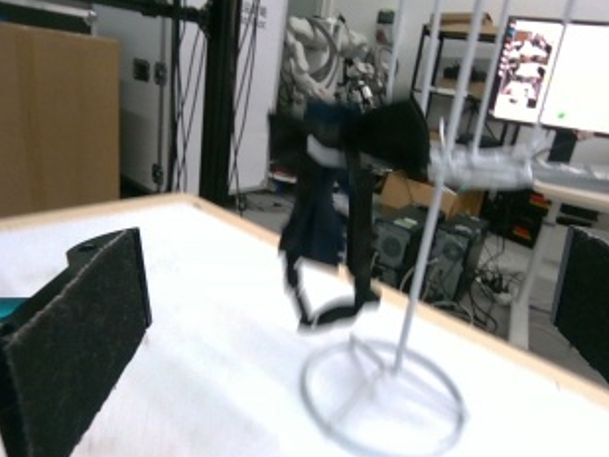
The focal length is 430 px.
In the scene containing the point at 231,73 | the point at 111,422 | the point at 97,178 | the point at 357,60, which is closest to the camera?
the point at 111,422

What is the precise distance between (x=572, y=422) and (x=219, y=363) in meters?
0.301

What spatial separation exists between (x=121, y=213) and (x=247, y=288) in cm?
27.9

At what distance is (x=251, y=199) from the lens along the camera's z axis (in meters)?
3.045

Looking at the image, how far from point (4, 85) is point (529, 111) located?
77.86 inches

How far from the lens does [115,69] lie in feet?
6.420

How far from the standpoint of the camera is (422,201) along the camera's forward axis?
2.548m

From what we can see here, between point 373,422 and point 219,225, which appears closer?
point 373,422

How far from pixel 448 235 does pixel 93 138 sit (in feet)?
5.378

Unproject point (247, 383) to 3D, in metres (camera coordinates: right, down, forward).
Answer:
(-0.047, 0.127, 0.351)

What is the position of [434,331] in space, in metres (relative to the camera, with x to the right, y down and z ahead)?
(0.139, 0.111, 0.458)

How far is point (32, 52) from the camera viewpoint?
1674 mm

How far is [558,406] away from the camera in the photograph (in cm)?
37.2

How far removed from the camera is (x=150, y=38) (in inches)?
85.14

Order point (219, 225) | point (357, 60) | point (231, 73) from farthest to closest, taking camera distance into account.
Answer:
point (357, 60)
point (231, 73)
point (219, 225)

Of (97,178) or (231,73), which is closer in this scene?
(231,73)

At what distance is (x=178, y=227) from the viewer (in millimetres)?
632

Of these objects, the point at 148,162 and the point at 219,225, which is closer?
the point at 219,225

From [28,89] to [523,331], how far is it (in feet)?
7.026

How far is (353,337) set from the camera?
428 millimetres

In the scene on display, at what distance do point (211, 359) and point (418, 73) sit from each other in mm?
3331

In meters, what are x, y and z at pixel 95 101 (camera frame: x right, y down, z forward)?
(-0.948, -0.578, 1.930)

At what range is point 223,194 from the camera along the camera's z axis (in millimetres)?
1628
